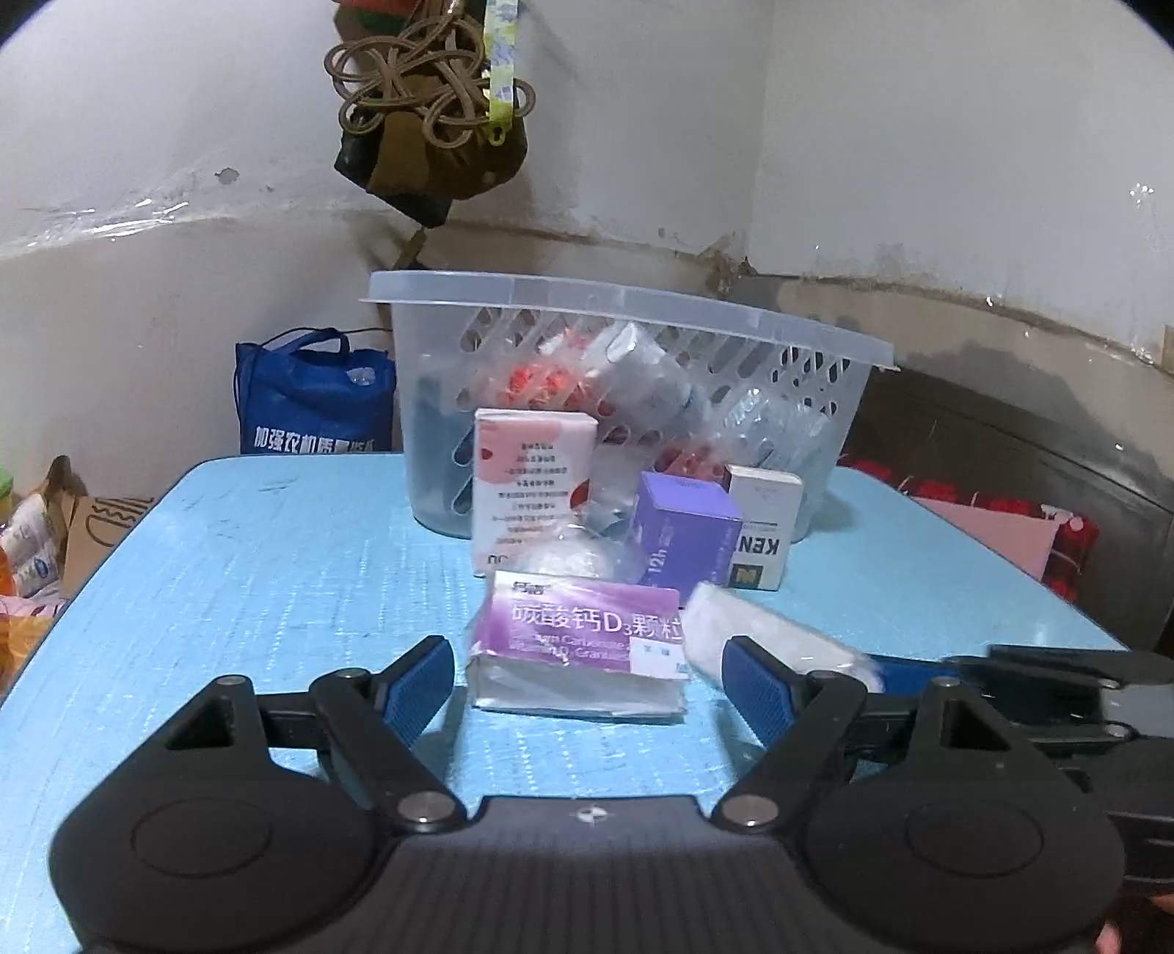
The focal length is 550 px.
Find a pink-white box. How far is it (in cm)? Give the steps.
Pixel: (530, 483)
Endpoints: (473, 492), (571, 495)
Apparent size = sqrt((571 - 473)^2 + (495 - 492)^2) = 98 px
Actual size: about 4.2 cm
Distance from the camera = focal length * actual size / apparent size = 550 * 4.2 / 98 = 23.6 cm
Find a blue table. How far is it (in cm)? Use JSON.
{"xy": [255, 572], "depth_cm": 22.2}
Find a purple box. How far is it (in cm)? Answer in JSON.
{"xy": [682, 536], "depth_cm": 22.3}
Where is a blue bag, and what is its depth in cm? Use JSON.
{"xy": [312, 398], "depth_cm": 71.9}
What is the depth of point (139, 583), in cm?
19.4
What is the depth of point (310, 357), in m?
0.777
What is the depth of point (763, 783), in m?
0.064
